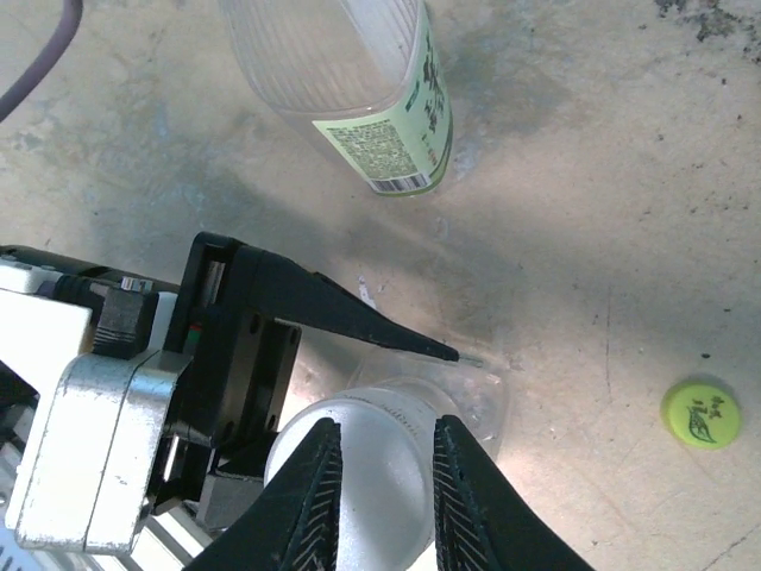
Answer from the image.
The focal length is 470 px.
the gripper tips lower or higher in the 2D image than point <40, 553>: higher
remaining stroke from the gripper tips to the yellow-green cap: 92mm
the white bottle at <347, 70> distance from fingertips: 112mm
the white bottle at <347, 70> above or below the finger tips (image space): above
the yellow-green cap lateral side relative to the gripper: right
